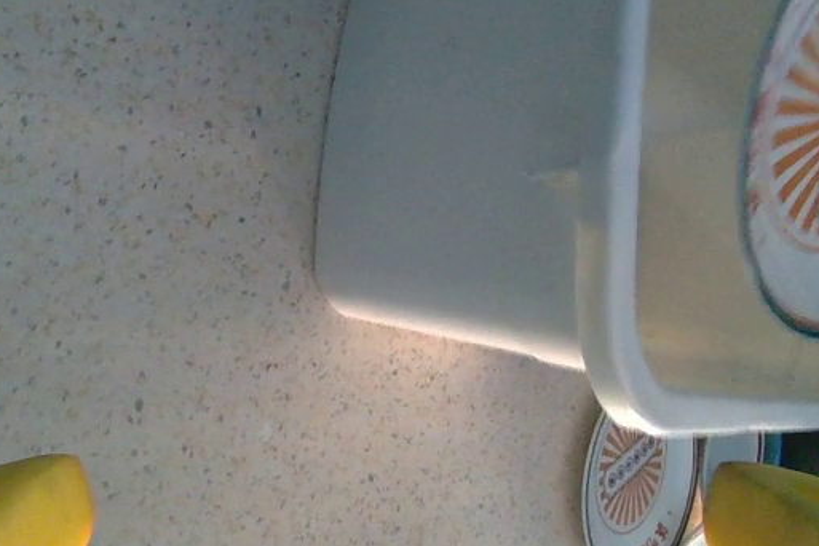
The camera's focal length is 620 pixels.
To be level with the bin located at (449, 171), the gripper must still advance 162 millimetres.
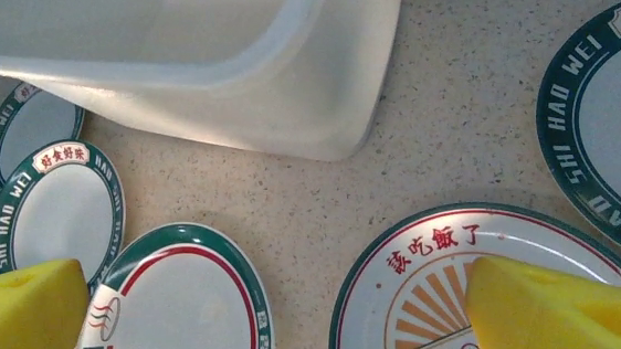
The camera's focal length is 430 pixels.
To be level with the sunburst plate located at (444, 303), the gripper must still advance 117 millimetres.
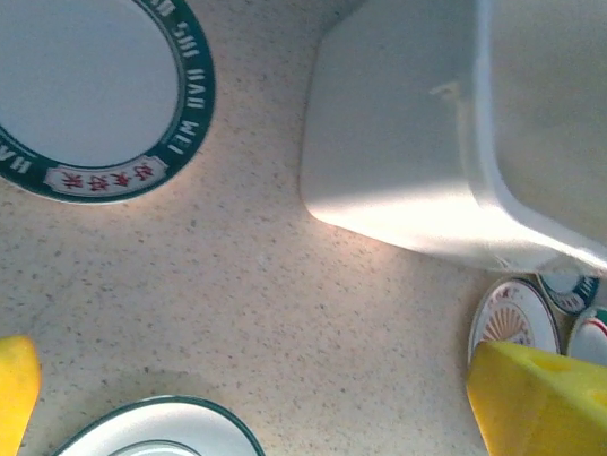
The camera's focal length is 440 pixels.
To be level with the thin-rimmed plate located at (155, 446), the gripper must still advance 111 millimetres.
